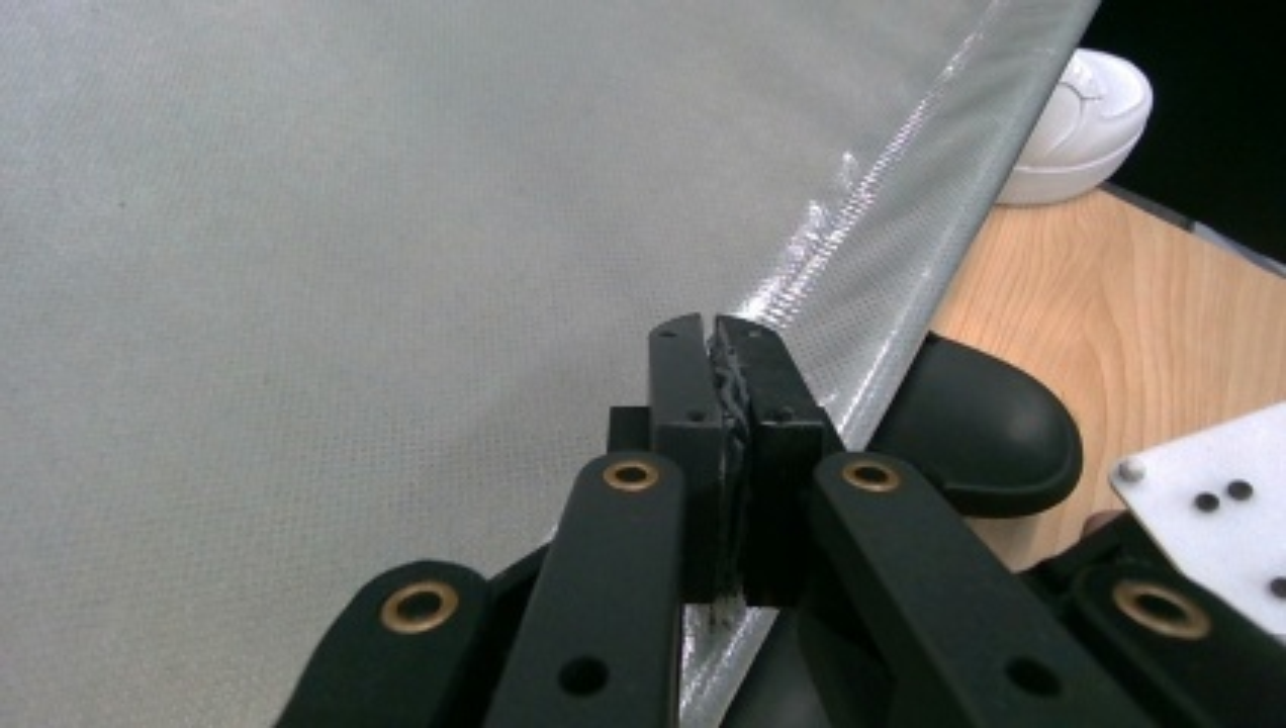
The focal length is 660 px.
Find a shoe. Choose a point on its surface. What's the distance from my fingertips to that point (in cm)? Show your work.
Where the fingertips would meet: pixel (699, 407), depth ≈ 11.4 cm
Shoe: pixel (1087, 131), depth ≈ 42.1 cm
Ahead = object depth - fingertip depth = 42.1 - 11.4 = 30.7 cm
Right of the fingertips ≈ 27.7 cm
Down from the fingertips ≈ -15.7 cm
Distance = √(ahead² + right² + down²) = √(30.7² + 27.7² + (-15.7)²) = 44.2 cm
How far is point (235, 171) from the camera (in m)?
0.174
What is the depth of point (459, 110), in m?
0.194
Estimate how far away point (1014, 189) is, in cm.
43.5
